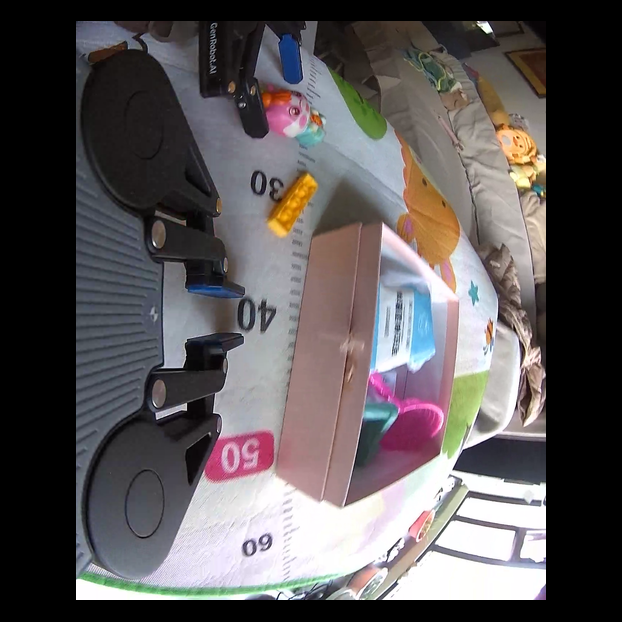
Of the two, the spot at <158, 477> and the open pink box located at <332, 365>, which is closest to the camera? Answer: the spot at <158, 477>
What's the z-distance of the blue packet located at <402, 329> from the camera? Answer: 192 mm
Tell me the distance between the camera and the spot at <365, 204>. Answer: 284 mm
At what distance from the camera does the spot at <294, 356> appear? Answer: 202 mm
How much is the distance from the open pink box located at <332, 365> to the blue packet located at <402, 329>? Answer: 62 mm
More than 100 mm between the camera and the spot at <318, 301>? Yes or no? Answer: yes
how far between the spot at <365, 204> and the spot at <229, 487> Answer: 304 mm
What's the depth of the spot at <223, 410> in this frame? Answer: 165 mm
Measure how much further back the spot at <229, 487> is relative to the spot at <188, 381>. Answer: 91 mm
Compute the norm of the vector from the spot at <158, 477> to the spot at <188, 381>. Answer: 29 mm
